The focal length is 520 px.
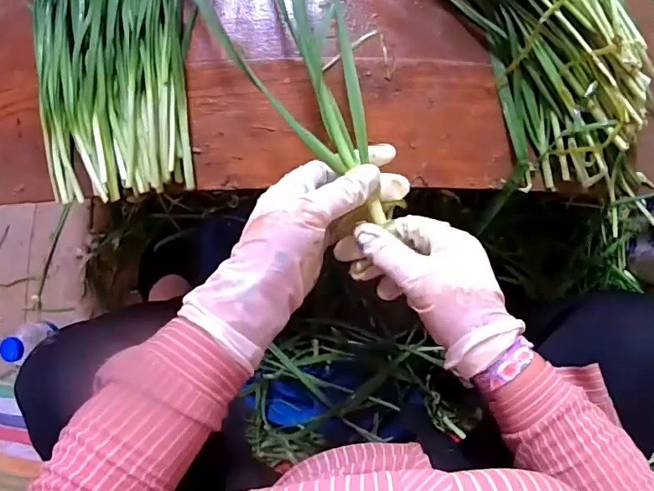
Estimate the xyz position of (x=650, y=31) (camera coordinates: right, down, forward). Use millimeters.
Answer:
(342, -239, 440)

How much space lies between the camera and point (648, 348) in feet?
1.13

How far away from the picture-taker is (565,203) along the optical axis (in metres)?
0.72

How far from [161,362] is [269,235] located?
104 millimetres

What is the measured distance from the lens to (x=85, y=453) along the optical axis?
0.865 ft

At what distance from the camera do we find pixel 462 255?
0.35 m

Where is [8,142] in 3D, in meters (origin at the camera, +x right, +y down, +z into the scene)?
(-0.326, -0.110, 0.446)

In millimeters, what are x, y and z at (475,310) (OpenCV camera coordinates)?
(95, 41, 318)

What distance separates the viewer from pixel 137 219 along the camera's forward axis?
2.541 feet

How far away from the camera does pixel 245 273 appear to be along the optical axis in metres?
0.32

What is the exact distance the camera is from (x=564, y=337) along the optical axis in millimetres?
394

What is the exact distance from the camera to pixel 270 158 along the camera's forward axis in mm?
446

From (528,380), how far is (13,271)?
2.769 ft

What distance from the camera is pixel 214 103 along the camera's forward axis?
1.461ft
